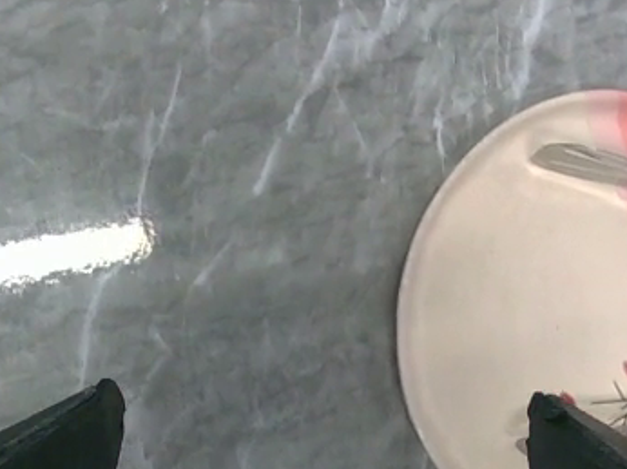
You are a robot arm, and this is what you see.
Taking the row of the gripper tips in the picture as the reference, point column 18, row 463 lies below it.
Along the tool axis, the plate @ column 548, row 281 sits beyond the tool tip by 136 mm.
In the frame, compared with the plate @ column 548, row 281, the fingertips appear lower.
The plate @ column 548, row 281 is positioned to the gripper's right.
